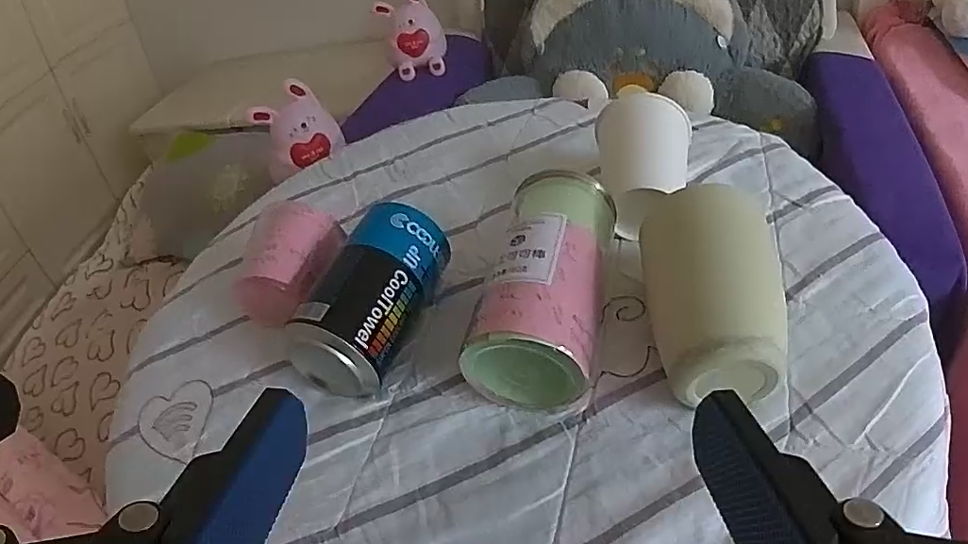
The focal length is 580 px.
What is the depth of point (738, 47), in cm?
91.2
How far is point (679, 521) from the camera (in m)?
0.238
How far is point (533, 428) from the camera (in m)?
0.297
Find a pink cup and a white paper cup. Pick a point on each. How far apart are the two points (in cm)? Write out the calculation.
Pink cup: at (292, 243), depth ≈ 37.2 cm
White paper cup: at (642, 128), depth ≈ 38.2 cm
Gap in the image plane ≈ 24.8 cm
Depth gap = 38.2 - 37.2 = 1.0 cm
Total distance = sqrt(gap in the image plane^2 + depth gap^2) = sqrt(24.8^2 + 1.0^2) = 24.8 cm
